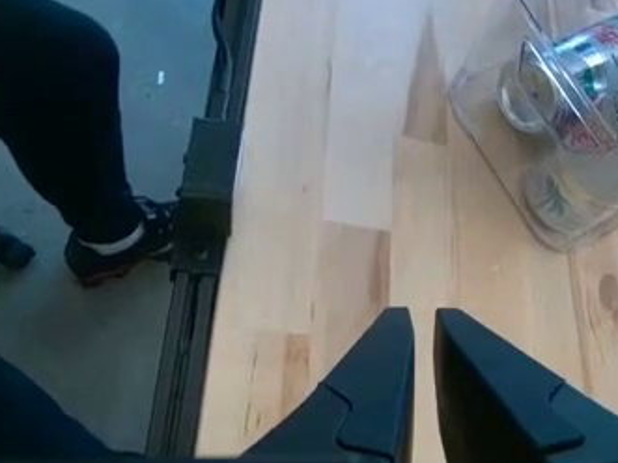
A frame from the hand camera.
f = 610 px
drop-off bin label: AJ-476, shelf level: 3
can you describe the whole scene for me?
a light wooden tabletop fills most of the view, with a clear plastic container holding a can near the top right and dark gripper fingers at the bottom. on the left, past the table's dark metal edge, someone's leg in dark pants and a dark shoe is visible on a grey floor.
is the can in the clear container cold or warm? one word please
unknown
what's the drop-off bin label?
it's AJ-476
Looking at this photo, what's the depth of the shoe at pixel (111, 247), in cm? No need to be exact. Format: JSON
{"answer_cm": 111}
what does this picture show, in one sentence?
a gripper's view down onto a wooden table with a can in a clear plastic container, next to a person's leg and foot on the floor.
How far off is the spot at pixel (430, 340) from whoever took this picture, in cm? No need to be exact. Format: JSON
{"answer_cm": 34}
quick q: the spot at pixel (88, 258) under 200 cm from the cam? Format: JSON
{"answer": true}
